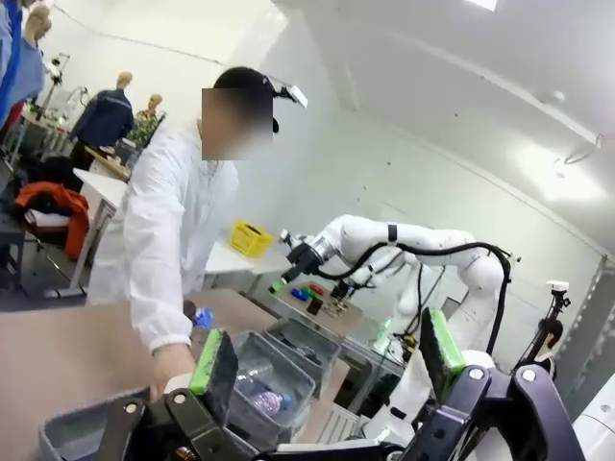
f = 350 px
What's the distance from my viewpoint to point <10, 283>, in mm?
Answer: 1566
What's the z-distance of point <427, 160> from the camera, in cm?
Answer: 331.9
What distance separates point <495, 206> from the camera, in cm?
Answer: 308.6
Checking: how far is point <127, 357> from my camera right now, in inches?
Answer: 24.9
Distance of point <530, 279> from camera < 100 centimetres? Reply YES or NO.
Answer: NO
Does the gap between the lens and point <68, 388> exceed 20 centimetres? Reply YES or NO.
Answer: YES
